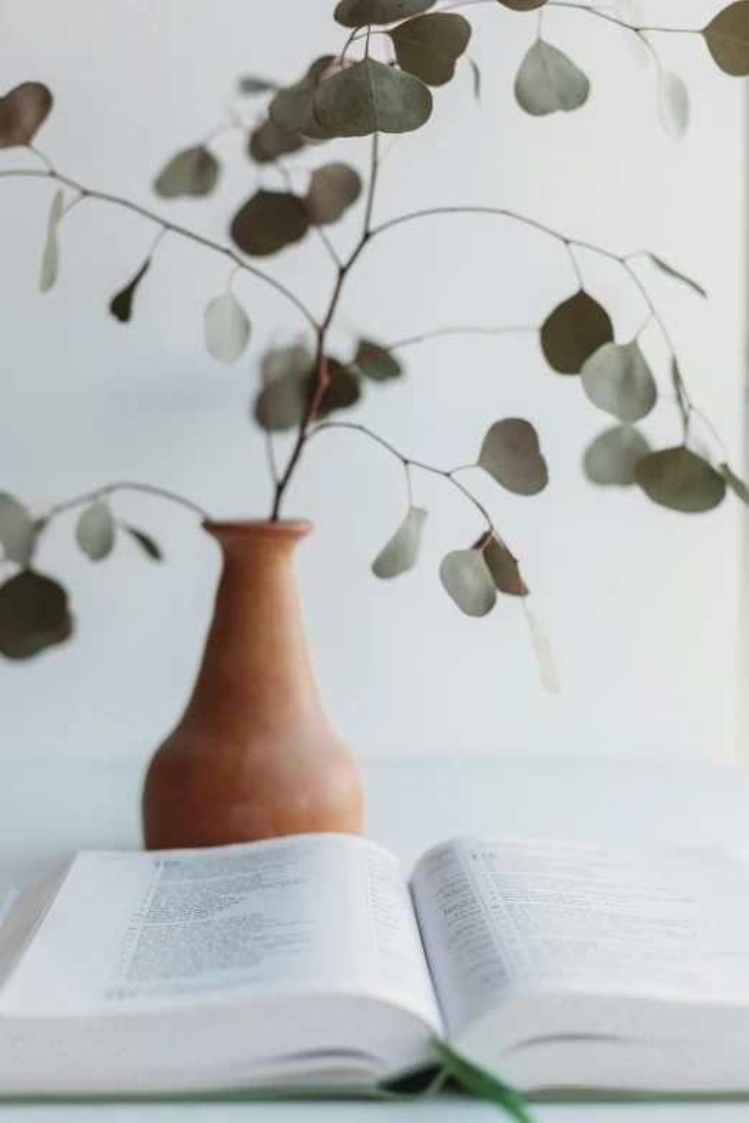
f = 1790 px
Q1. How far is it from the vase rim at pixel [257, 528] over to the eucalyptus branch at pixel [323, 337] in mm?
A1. Roughly 121 mm in a straight line.

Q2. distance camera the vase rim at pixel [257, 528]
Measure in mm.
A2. Estimated at 1014 mm.

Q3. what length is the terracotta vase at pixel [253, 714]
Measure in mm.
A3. Somewhere around 182 mm.

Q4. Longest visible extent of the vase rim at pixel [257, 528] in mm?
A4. Approximately 62 mm.

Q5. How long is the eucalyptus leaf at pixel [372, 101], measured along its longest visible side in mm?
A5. It measures roughly 57 mm.

